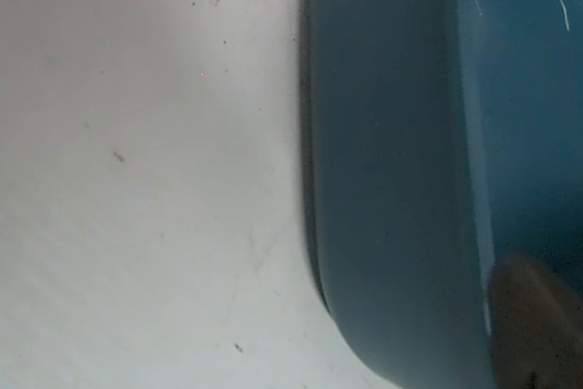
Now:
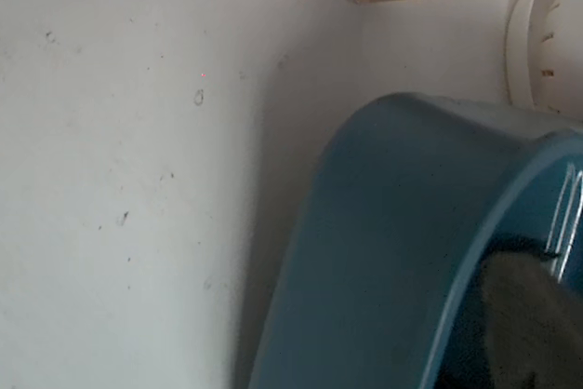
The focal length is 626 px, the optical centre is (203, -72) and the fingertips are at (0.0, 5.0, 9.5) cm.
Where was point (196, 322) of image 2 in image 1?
[291, 121]
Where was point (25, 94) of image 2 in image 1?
out of view
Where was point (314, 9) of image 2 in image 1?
out of view
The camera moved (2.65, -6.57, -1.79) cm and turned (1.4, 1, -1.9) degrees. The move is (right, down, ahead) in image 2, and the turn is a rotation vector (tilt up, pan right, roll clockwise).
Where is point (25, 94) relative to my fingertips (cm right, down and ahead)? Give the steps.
Same point in image 1: out of view, so can't triangulate
Depth: about 19.5 cm
Right of the camera: about -5.5 cm
Down from the camera: about 4.8 cm
From the fingertips = (right, down, depth) - fingertips = (-5.5, 4.8, 19.5) - (0.0, 5.0, 9.5) = (-5.5, -0.2, 10.0) cm
Between the fingers? no
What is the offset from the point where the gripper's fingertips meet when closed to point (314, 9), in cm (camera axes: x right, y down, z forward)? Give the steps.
Same point in image 1: out of view, so can't triangulate
Depth: about 28.5 cm
Right of the camera: about 5.1 cm
Down from the camera: about 3.5 cm
From the fingertips = (right, down, depth) - fingertips = (5.1, 3.5, 28.5) - (0.0, 5.0, 9.5) = (5.1, -1.5, 19.0) cm
Between the fingers? no
